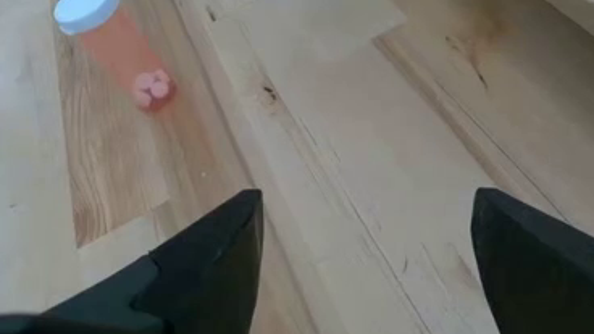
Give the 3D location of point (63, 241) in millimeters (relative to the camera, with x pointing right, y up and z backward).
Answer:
(-100, -31, -233)

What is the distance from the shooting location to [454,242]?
17.6cm

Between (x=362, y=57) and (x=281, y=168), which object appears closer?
(x=281, y=168)

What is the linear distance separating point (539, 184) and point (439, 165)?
3.5 cm

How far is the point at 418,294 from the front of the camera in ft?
0.562

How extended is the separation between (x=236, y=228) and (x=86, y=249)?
16.2 cm

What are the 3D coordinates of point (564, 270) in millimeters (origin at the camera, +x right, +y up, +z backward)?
(37, -14, -72)

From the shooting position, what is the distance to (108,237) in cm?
22.6

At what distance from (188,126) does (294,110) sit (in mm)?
53

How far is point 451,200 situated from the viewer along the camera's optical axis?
0.185 m

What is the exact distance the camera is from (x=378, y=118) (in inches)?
8.47

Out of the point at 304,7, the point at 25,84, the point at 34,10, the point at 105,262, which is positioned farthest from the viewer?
the point at 34,10

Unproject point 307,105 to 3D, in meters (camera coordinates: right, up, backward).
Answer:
(0.005, 0.028, -0.232)

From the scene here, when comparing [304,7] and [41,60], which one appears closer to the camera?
[304,7]

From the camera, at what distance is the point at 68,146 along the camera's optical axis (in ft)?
0.875

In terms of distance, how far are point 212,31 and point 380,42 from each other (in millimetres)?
97

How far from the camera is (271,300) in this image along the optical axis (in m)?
0.187

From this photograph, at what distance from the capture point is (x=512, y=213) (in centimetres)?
9.0

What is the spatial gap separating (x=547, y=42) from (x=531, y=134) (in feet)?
0.157

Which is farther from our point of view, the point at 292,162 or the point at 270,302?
the point at 292,162

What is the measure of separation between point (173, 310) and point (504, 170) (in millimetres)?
151

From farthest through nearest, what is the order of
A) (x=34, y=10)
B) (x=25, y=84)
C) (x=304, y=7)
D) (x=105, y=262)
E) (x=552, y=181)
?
(x=34, y=10) > (x=25, y=84) > (x=304, y=7) > (x=105, y=262) > (x=552, y=181)

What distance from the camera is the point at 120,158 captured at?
0.250 meters
